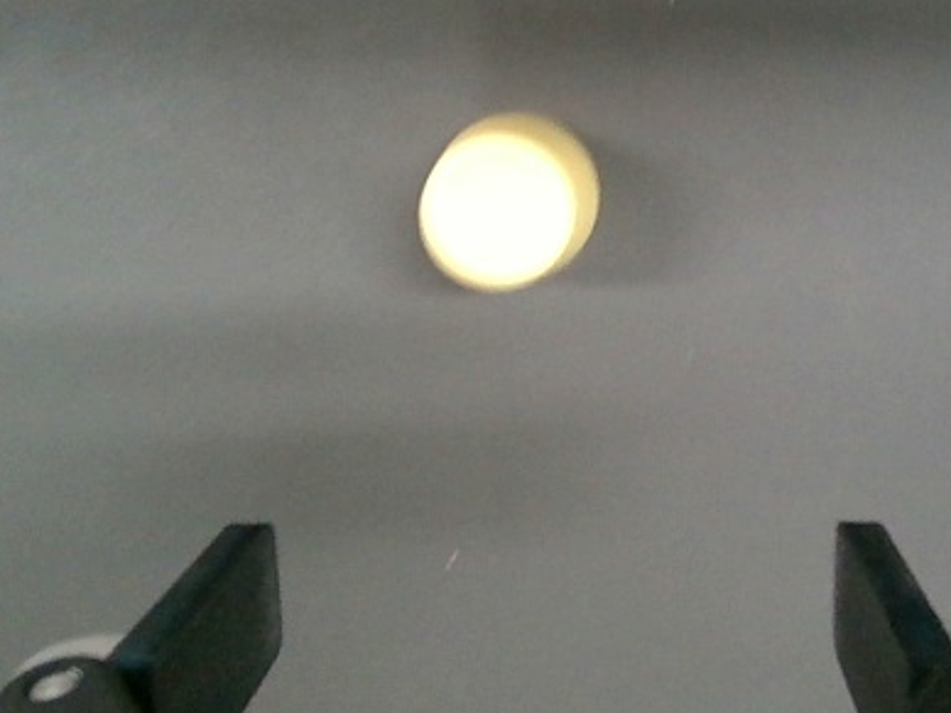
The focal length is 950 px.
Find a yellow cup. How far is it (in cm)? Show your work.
Pixel: (506, 202)
Opposite edges: (448, 144), (568, 264)
Apparent size = sqrt((568 - 448)^2 + (264 - 144)^2) = 170 px
Physical size ≈ 6.4 cm
Distance = focal length * physical size / apparent size = 950 * 6.4 / 170 = 35.8 cm
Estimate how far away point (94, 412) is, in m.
0.445
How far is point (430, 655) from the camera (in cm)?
46.1
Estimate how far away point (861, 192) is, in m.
0.445
